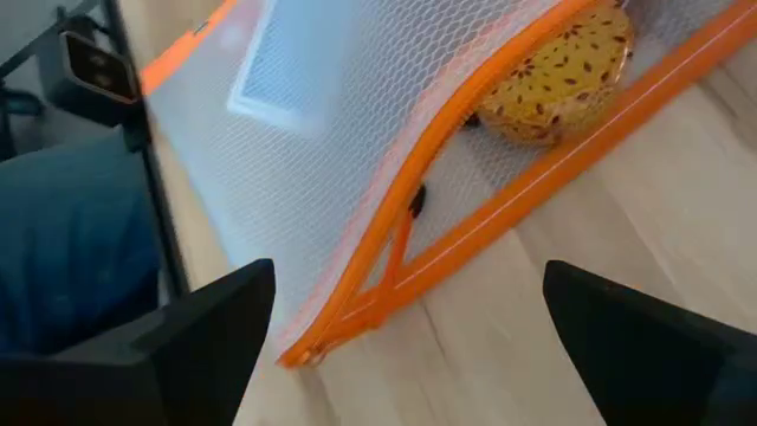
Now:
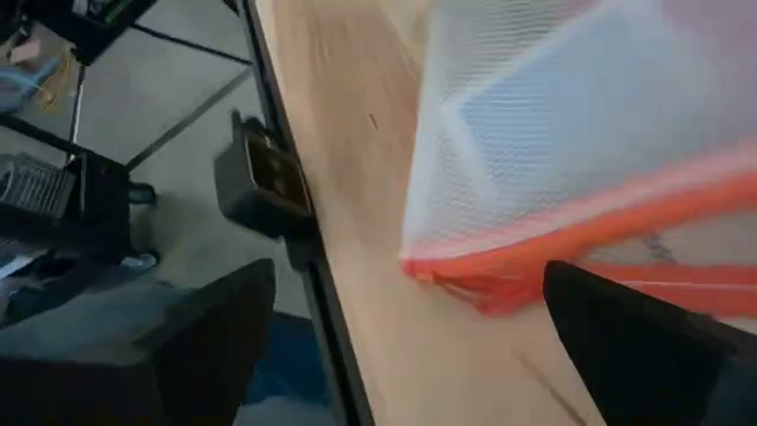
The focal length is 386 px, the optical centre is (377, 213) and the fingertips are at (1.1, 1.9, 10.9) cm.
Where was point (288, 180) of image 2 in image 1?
[111, 75]
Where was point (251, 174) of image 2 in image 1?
[68, 66]
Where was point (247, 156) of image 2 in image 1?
[64, 49]
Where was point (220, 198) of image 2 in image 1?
[45, 87]
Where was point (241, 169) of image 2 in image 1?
[60, 63]
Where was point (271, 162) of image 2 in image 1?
[93, 58]
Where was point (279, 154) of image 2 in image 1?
[107, 53]
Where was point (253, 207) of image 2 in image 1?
[75, 97]
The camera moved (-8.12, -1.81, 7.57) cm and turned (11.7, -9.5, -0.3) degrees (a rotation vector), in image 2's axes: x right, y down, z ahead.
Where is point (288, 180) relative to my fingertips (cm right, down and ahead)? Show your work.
Match in image 1: (111, 75)
Lens distortion: small
Corrected for the turn = (111, 75) rotated by (-11.7, 9.5, 0.3) degrees = (206, 166)
Disparity in x = 206 - 288 = -82 px
Pixels from centre = 206 - 377 = -171 px
Depth = (focal length · move right - pixels from centre · move ahead) / disparity = (386 · (-8.12) - (-171) · 7.57) / (-82) = (-3134.32 - (-1294.47)) / (-82) = -1839.85 / (-82) = 22.4 cm
Right of the camera = (x - centre x) · depth / focal length = (288 - 377) · 22.4 / 386 = -5.2 cm
Down from the camera = (y - centre y) · depth / focal length = (180 - 213) · 22.4 / 386 = -1.9 cm
From the fingertips = (right, down, depth) - fingertips = (-5.2, -1.9, 22.4) - (1.1, 1.9, 10.9) = (-6.3, -3.8, 11.5) cm
If I closed now, would that point be between the fingertips? no
